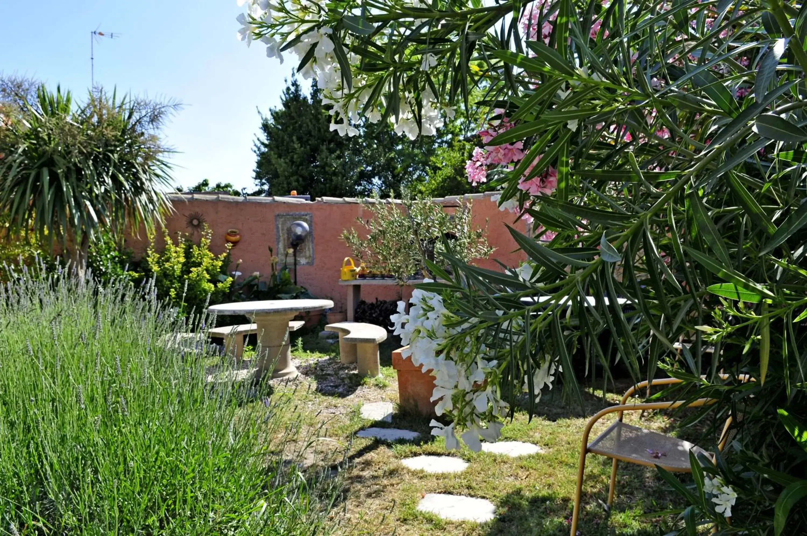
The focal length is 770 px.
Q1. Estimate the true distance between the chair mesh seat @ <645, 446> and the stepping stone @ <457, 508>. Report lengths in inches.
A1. They're about 39.1 inches apart.

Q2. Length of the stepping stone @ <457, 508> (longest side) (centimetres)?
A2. Maybe 38.7 centimetres.

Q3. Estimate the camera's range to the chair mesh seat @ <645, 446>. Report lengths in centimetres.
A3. Looks like 344.0 centimetres.

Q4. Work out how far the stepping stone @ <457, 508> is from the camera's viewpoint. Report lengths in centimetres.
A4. The camera is 386.1 centimetres from the stepping stone @ <457, 508>.

